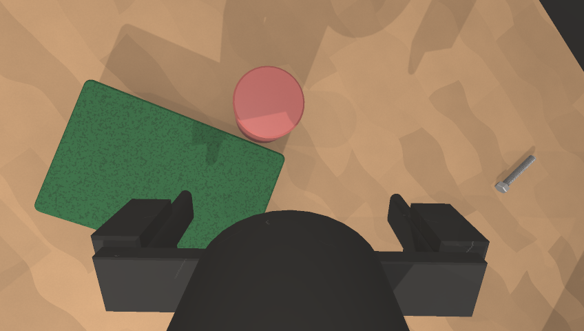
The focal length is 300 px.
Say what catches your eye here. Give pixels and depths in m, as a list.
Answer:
- bolt [514,174]: 0.220 m
- sponge [153,164]: 0.159 m
- cylinder [267,103]: 0.147 m

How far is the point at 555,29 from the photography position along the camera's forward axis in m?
0.229

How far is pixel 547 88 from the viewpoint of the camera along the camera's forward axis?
0.752 feet

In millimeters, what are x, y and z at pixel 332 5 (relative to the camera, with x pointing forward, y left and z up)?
(201, -28, 107)

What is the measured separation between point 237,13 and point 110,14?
0.246 ft

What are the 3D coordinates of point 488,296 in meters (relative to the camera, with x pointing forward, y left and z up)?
(0.225, -0.148, -0.099)

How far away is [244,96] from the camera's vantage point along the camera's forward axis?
145 millimetres

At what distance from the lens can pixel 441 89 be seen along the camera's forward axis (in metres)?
0.215

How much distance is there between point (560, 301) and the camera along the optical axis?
0.235 metres

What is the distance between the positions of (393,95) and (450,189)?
0.264 ft

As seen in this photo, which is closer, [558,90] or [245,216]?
[245,216]

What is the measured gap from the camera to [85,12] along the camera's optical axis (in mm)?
176

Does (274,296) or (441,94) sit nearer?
(274,296)

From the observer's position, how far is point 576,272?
0.237 m

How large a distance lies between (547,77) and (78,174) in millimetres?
324

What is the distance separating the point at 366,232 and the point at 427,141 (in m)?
0.078

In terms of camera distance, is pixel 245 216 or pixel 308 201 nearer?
pixel 245 216

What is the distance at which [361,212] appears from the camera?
0.679 ft
